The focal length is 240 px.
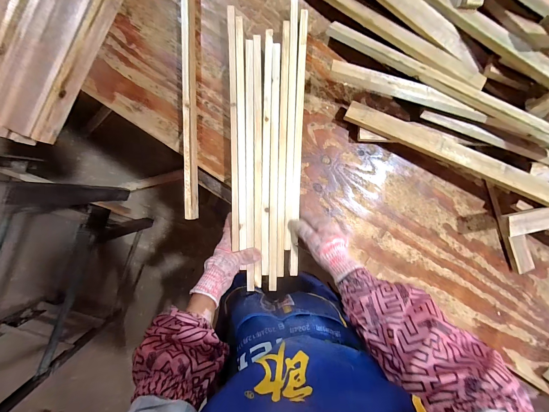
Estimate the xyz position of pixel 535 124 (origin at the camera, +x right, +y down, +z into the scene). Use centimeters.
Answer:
(44.4, -13.8, 41.0)

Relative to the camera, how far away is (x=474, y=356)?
0.30 m

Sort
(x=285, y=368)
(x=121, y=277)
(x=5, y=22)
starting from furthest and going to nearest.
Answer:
1. (x=121, y=277)
2. (x=5, y=22)
3. (x=285, y=368)

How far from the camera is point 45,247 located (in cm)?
119.6

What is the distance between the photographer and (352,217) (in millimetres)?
531

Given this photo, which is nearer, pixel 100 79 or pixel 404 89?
pixel 404 89

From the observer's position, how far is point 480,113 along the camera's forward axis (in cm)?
44.0

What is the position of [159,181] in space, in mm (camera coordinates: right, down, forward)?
(-546, -118, 1147)

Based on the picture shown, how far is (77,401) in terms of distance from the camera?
1210 millimetres

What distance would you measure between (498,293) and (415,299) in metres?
0.37

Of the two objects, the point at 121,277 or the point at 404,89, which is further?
the point at 121,277

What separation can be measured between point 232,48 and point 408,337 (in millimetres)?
563

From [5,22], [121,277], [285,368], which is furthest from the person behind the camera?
[121,277]

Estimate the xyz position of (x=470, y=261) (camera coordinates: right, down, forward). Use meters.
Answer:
(0.438, 0.124, 0.538)

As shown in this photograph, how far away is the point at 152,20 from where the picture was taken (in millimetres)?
498

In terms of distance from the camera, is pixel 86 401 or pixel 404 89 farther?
pixel 86 401

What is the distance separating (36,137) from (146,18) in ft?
1.06

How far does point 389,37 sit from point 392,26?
1.8cm

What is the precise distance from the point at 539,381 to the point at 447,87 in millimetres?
695

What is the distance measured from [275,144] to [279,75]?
134mm

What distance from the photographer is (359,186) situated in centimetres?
53.0

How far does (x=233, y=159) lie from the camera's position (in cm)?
48.1

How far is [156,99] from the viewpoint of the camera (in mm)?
509
